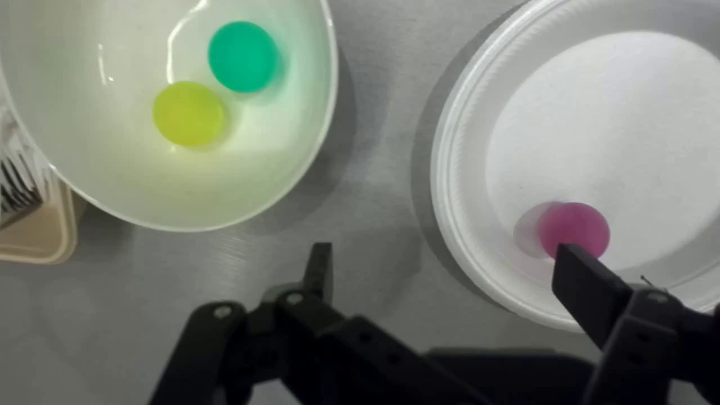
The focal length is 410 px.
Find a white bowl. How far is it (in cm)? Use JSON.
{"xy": [96, 52], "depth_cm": 25.4}
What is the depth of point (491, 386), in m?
0.086
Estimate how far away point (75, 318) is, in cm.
35.8
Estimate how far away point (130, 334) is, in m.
0.358
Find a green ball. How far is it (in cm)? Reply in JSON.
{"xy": [243, 55], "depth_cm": 24.3}
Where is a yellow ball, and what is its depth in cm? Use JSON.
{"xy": [188, 111], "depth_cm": 25.4}
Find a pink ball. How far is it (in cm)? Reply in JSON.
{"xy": [571, 224], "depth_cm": 25.4}
